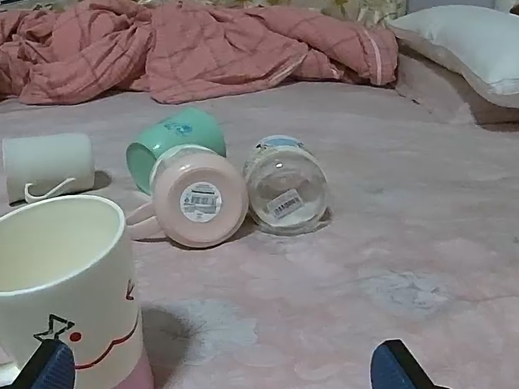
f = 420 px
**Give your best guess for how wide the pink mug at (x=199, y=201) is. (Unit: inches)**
about 3.3 inches

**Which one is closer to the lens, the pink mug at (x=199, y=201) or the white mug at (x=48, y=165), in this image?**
the pink mug

